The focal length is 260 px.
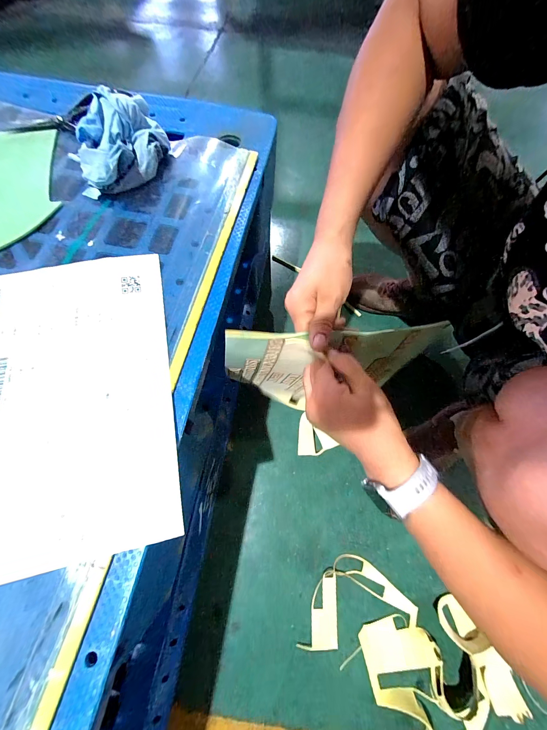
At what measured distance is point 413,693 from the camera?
1.316 ft

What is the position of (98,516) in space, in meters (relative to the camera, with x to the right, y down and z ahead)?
(-0.144, 0.125, 0.217)

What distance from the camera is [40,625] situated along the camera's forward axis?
193mm

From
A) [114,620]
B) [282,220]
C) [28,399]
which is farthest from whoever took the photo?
[282,220]

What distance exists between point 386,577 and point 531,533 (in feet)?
1.269

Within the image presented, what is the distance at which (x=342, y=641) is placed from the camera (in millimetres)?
429

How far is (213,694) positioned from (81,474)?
17.75 inches

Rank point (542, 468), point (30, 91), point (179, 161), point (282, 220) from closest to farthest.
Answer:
point (542, 468) < point (179, 161) < point (30, 91) < point (282, 220)

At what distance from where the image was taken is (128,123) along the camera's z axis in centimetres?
31.7

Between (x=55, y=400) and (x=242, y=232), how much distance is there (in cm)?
27.6

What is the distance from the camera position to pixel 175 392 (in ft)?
0.853

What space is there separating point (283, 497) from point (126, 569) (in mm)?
346

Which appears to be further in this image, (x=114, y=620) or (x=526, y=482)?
(x=114, y=620)

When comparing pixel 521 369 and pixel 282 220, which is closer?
pixel 521 369

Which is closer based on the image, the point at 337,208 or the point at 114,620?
the point at 114,620

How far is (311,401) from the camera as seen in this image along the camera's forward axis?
24.5cm

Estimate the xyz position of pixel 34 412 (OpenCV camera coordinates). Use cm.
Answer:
(-22.1, 4.4, 24.5)

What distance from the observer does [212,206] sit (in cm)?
35.7

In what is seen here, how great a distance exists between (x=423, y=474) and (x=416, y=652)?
41.6 cm

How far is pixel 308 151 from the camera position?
89.7 cm

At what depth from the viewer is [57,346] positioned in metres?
0.270

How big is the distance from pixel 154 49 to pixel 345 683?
2143 mm

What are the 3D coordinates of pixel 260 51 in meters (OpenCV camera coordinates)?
(-0.059, -1.398, 1.178)
